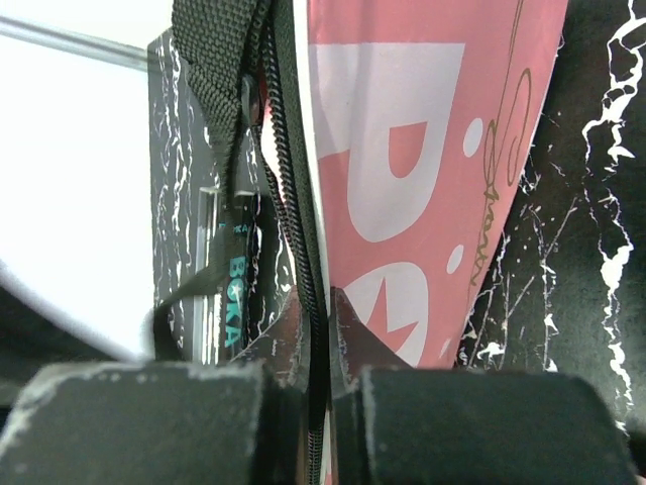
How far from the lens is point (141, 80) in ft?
2.407

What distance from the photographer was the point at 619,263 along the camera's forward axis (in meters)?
0.239

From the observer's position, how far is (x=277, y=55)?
88 mm

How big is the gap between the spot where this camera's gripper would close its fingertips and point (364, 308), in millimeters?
34

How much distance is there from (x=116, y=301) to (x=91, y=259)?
92 millimetres

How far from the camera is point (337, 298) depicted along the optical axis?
0.129 metres

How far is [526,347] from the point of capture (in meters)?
0.280

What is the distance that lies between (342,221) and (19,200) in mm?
702

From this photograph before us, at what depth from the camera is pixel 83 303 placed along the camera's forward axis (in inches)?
27.74

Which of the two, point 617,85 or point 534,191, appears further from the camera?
point 534,191

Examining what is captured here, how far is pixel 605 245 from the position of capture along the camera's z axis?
9.59 inches

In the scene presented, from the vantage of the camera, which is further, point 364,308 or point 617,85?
point 617,85

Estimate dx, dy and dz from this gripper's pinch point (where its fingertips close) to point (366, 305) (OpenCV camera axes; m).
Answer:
(0.019, 0.007, 0.027)

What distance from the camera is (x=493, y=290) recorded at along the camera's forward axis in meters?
0.295

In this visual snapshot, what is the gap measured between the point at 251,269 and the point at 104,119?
44.4cm

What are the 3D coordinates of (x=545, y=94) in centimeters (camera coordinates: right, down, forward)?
(14.4, -10.0, 25.8)

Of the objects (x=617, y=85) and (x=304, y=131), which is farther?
(x=617, y=85)

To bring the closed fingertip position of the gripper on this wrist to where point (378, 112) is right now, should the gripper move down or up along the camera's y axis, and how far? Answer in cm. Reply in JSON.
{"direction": "up", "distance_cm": 6.6}

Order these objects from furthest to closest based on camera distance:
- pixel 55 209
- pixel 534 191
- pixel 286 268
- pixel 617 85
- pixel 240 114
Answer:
pixel 55 209 → pixel 286 268 → pixel 534 191 → pixel 617 85 → pixel 240 114

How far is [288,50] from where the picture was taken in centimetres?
9.0

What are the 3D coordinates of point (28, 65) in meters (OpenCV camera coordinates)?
(-0.478, -0.291, 0.627)

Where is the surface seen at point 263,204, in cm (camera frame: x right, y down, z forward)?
(-7.8, -5.2, 49.1)

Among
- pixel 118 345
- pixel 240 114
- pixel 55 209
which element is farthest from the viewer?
pixel 118 345

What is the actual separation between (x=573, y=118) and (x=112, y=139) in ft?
2.399

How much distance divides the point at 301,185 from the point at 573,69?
0.799 ft

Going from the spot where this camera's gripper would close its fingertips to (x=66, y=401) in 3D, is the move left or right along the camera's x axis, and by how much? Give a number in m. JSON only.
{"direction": "left", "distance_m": 0.020}

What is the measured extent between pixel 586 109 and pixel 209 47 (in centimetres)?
25.3
